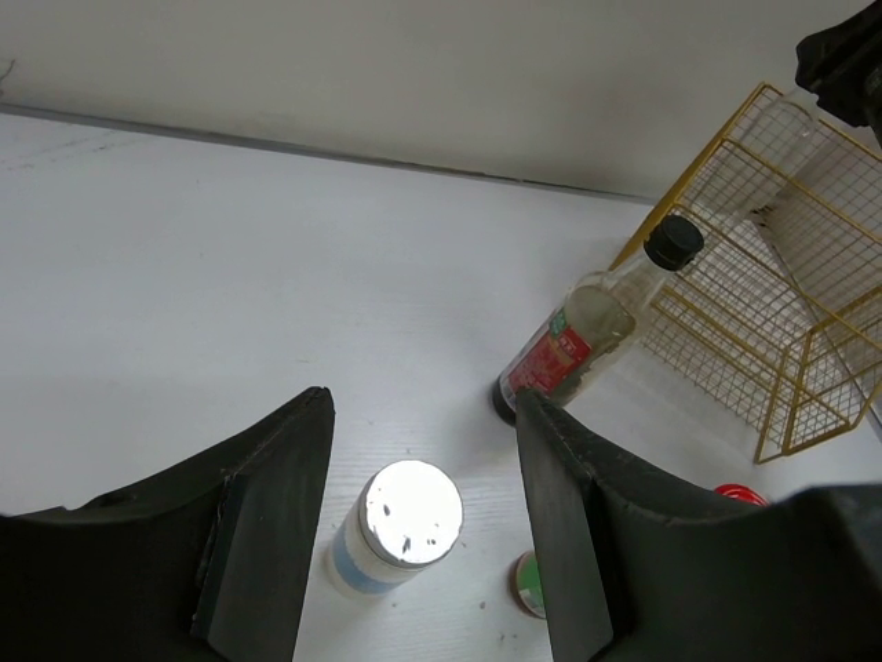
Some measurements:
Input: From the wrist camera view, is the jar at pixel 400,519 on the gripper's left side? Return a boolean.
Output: True
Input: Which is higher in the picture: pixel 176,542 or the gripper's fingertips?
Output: The gripper's fingertips
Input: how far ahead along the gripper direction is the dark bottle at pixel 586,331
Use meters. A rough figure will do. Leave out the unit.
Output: 0.17
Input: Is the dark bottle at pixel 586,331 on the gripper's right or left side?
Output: right
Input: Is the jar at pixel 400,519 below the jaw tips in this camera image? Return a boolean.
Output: True
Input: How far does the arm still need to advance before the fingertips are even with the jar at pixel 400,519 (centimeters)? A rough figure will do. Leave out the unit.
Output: 2
